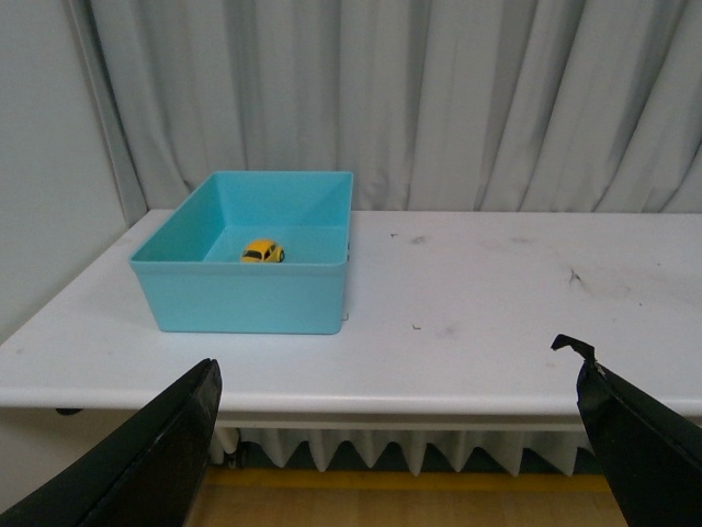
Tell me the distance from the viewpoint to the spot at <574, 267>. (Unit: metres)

around 0.651m

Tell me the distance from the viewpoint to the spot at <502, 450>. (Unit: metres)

around 0.893m

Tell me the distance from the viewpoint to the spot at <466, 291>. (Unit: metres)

around 0.594m

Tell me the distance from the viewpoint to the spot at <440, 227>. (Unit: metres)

around 0.790m

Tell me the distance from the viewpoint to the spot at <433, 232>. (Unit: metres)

around 0.772m

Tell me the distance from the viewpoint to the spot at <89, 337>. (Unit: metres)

around 0.510m

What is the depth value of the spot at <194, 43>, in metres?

around 0.635m

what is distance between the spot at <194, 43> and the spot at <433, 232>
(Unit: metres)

around 0.479m

